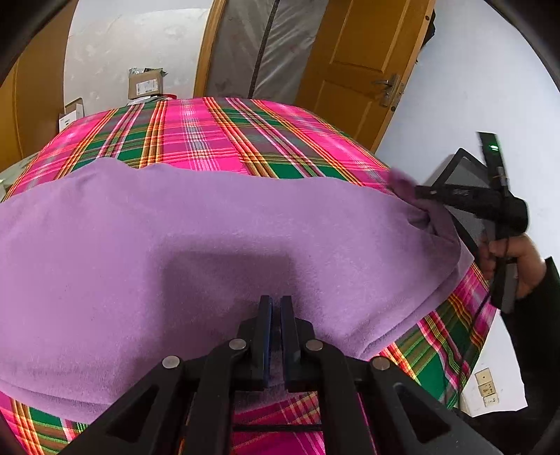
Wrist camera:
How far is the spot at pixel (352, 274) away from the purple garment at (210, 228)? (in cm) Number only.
11.5
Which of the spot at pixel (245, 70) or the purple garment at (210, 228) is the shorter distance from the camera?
purple garment at (210, 228)
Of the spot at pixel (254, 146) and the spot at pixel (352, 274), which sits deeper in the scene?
spot at pixel (254, 146)
